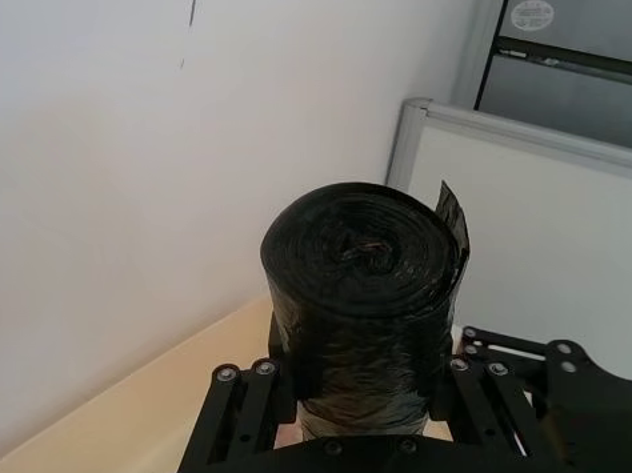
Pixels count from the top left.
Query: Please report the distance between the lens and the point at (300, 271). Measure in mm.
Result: It's 128 mm away.
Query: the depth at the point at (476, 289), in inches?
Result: 30.3 in from the camera.
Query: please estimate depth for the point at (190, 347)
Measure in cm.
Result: Approximately 41.2 cm.
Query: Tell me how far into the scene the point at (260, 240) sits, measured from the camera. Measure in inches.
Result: Its depth is about 19.0 in.
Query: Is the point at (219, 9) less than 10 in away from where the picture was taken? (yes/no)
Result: No.
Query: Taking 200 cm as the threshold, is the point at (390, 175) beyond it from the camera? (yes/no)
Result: No.
